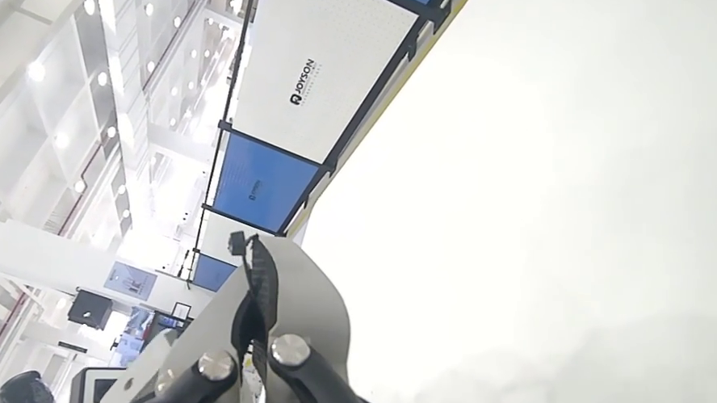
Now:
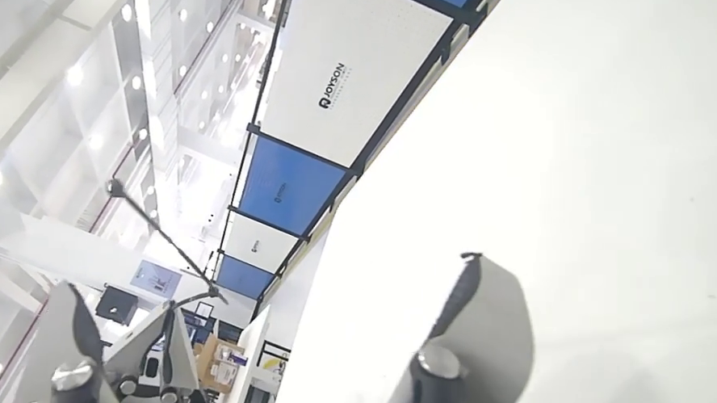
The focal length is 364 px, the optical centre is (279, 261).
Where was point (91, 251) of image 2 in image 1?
[61, 254]
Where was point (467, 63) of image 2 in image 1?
[439, 59]
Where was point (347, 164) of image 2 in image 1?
[320, 160]
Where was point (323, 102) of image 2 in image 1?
[294, 99]
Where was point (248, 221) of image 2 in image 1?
[223, 219]
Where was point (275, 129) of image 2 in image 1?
[247, 126]
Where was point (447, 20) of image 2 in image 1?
[413, 17]
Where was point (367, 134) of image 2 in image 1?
[340, 130]
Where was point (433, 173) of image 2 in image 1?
[406, 168]
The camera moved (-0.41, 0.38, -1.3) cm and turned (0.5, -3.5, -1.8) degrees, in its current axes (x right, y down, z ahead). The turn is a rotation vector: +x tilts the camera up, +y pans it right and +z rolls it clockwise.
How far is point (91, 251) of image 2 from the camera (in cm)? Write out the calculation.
In image 1: (61, 254)
Lens distortion: small
Without the rotation = (61, 254) rotated by (-0.5, 3.5, 1.8) degrees = (90, 251)
Disparity in x = 90 - 91 = -1 px, too small to triangulate
Depth by eye ≈ 398.9 cm
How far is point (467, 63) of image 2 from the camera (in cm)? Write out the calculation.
In image 1: (439, 59)
Lens distortion: small
Without the rotation = (439, 59) rotated by (-0.5, 3.5, 1.8) degrees = (472, 63)
Disparity in x = 472 - 467 = 5 px, too small to triangulate
Depth by eye ≈ 39.1 cm
